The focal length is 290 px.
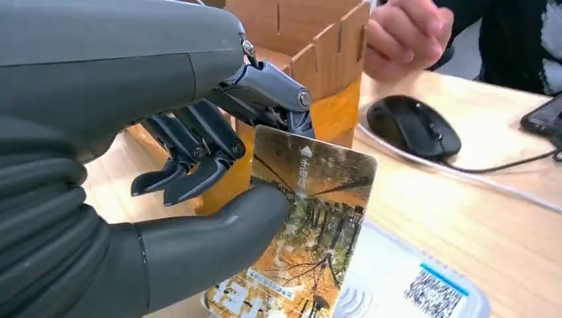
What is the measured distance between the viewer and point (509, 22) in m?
0.486

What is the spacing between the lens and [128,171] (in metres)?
0.273

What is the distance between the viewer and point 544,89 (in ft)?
1.581
